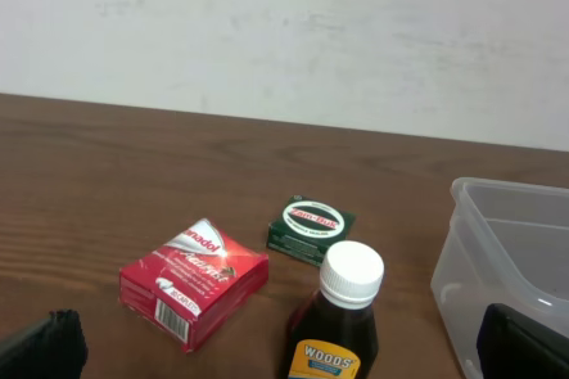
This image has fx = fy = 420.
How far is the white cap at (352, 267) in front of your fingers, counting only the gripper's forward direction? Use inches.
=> 3.7
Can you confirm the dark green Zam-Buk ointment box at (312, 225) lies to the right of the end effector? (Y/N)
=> Y
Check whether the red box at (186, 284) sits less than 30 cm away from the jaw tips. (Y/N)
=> Y
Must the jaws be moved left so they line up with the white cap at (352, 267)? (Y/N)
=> N
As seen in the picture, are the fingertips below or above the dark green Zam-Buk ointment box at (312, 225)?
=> below
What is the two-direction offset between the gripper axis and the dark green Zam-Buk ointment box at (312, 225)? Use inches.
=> right 1.4 / down 5.0
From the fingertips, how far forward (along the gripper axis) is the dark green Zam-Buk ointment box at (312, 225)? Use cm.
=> 24.5
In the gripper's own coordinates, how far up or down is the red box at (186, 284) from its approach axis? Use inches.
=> down 4.5
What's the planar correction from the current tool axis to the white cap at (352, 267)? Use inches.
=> right 1.6 / down 2.2
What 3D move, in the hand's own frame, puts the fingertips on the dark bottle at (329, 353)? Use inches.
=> right 1.2 / down 4.3 / forward 3.5
